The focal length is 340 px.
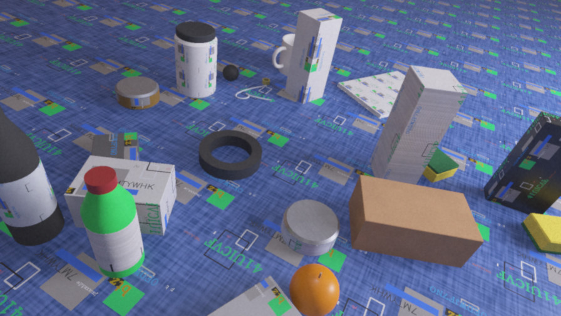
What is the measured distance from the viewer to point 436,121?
0.540m

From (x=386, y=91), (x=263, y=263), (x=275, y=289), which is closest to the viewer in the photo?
(x=275, y=289)

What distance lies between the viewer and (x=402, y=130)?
0.556m

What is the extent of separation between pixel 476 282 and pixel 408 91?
1.001 ft

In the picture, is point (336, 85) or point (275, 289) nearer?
point (275, 289)

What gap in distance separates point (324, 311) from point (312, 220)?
0.135 metres

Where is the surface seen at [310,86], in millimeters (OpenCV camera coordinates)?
(70, -166, 797)

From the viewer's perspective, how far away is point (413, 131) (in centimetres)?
55.2

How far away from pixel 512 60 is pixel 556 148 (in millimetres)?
897

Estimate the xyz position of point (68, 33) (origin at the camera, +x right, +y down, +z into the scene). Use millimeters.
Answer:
(-562, -329, 913)

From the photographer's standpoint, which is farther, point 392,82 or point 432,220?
point 392,82

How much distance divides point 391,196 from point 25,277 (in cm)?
49.5

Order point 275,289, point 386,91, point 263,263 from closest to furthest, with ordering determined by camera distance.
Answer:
point 275,289
point 263,263
point 386,91

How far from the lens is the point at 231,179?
0.591 metres

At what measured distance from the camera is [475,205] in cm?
63.6

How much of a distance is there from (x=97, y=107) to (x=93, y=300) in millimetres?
417

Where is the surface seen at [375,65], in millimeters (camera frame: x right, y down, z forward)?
(292, -282, 1053)

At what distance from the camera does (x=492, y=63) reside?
1221mm

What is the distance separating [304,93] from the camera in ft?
2.624

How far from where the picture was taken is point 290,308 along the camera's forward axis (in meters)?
0.397

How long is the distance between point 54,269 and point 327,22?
0.626m

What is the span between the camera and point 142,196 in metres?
0.452
